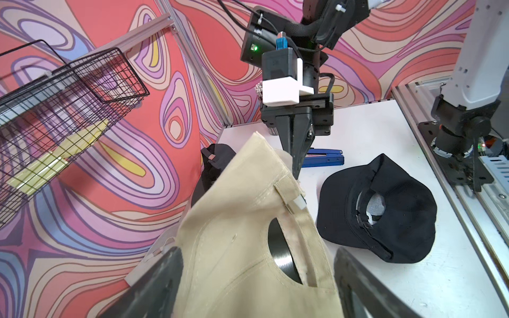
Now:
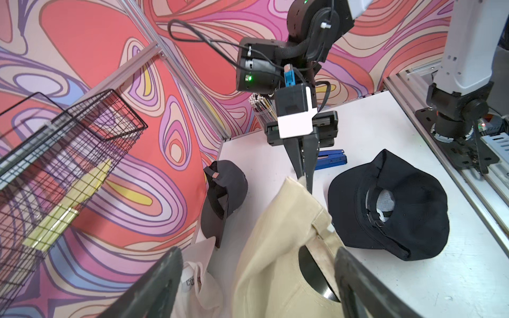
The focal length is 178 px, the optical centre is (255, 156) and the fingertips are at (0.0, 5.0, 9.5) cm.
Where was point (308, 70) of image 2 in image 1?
[314, 53]
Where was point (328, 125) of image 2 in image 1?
[323, 108]
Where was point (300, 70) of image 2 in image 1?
[306, 50]
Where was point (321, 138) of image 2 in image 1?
[316, 123]
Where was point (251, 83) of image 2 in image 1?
[256, 54]
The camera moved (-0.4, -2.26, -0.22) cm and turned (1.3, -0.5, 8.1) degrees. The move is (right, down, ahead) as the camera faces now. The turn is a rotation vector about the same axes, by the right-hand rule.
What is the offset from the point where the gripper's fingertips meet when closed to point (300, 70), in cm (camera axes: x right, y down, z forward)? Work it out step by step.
In image 1: (306, 50)
Lens distortion: small, but non-square pixels can throw off triangulation
Estimated depth: about 26.0 cm
Right of the camera: about 6.6 cm
Down from the camera: about -11.8 cm
From the fingertips = (right, down, depth) - fingertips = (6.6, -11.8, 26.0) - (0.0, 5.0, 9.5) = (6.6, -16.8, 16.5) cm
Is that point where the fingertips would close? no
